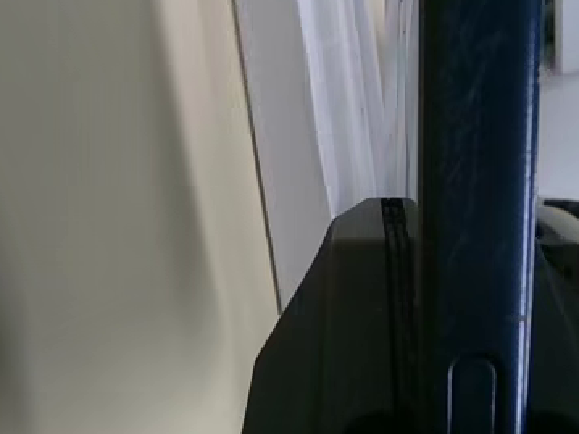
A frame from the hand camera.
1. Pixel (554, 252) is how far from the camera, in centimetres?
26.6cm
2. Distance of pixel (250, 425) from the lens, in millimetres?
63mm
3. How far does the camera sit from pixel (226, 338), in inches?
7.6in
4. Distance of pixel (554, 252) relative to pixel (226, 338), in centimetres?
15.2cm
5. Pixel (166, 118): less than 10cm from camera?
nope
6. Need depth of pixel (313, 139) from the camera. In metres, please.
0.211m
